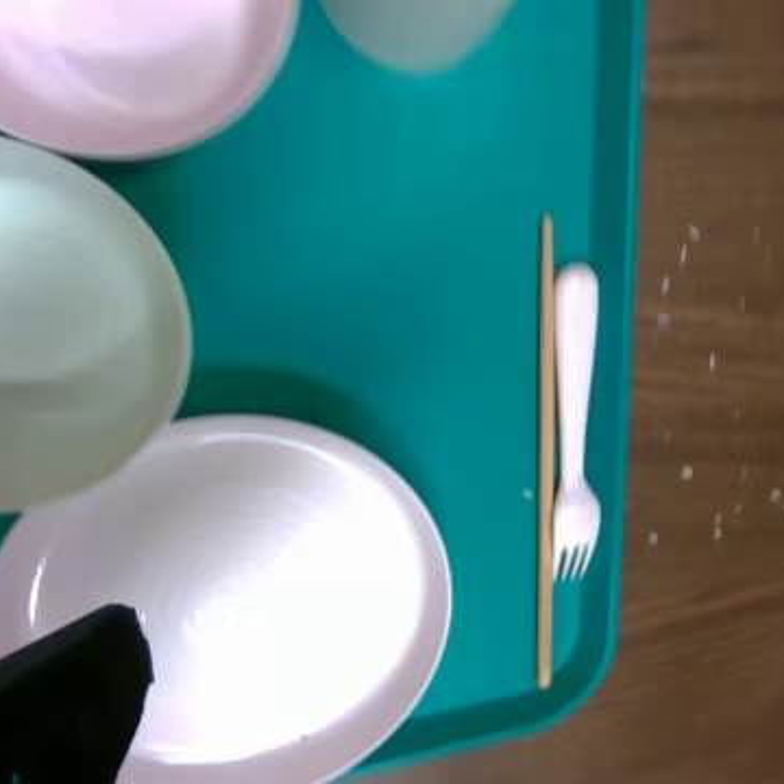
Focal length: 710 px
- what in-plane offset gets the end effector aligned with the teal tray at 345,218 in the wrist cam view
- left: 2.2 in, up: 0.4 in
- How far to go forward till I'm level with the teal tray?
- about 8.6 in
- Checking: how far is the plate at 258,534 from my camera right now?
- about 12.1 in
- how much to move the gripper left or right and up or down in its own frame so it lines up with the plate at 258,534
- left: 3.9 in, down: 4.6 in
